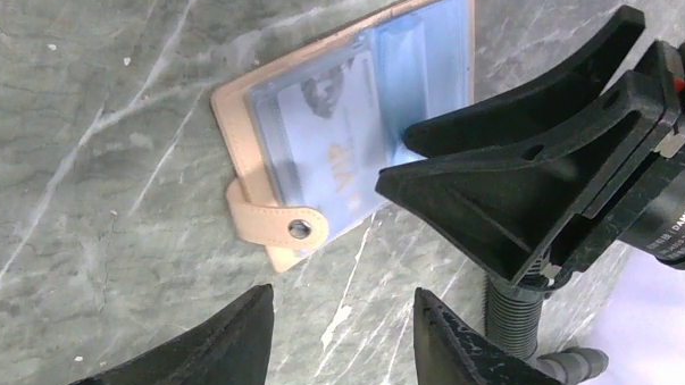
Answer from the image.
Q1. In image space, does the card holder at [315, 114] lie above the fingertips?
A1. yes

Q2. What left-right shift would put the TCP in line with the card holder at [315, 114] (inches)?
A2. 0.7 inches to the left

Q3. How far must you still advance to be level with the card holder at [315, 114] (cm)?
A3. 10.7 centimetres

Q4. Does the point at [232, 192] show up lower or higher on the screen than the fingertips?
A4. higher

